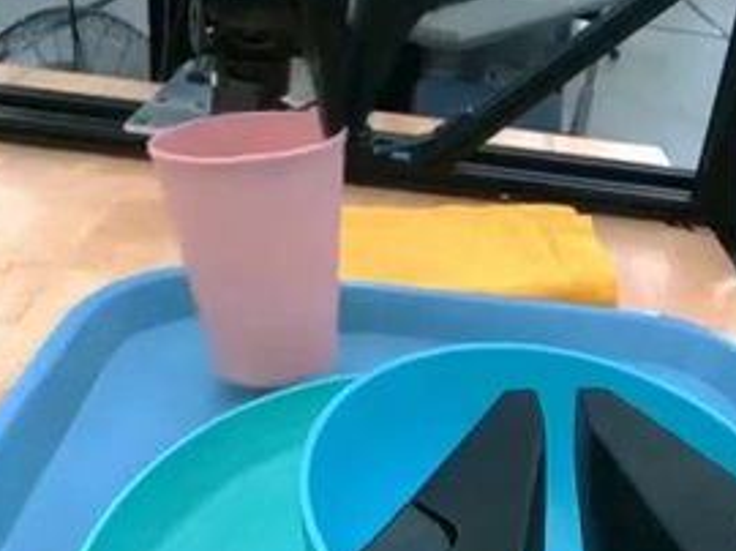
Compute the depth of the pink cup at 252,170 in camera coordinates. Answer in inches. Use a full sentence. From the viewpoint of this photo, the pink cup at 252,170 is 13.6 in away.
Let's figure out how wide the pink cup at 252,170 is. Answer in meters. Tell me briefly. Width-wise, the pink cup at 252,170 comes in at 0.064 m.
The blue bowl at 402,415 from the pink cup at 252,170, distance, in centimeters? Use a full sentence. distance from the blue bowl at 402,415 to the pink cup at 252,170 is roughly 11.7 cm
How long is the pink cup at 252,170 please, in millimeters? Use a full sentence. Based on the photo, the length of the pink cup at 252,170 is estimated at 124 mm.
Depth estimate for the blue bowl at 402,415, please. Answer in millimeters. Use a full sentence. In camera coordinates, the blue bowl at 402,415 has a depth of 300 mm.
